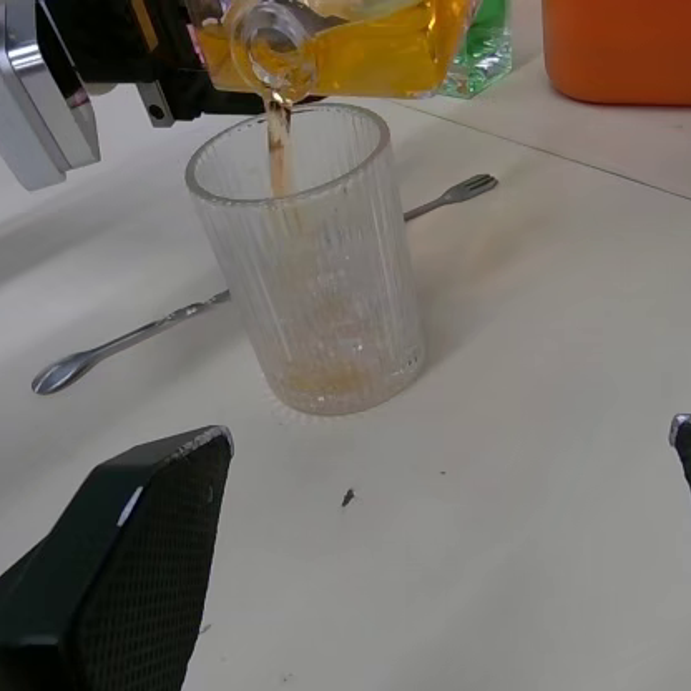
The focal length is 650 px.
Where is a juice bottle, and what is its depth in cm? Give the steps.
Pixel: (293, 49)
Endpoints: (201, 51), (455, 51)
Span in the image = 455 - 201 = 254 px
Physical span ≈ 8.5 cm
Depth = focal length · physical span / span in the image = 650 · 8.5 / 254 = 21.8 cm
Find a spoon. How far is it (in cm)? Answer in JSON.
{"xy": [63, 372], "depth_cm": 29.2}
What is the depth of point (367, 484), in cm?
22.7
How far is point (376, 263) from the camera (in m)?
0.217
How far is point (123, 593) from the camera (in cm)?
6.5
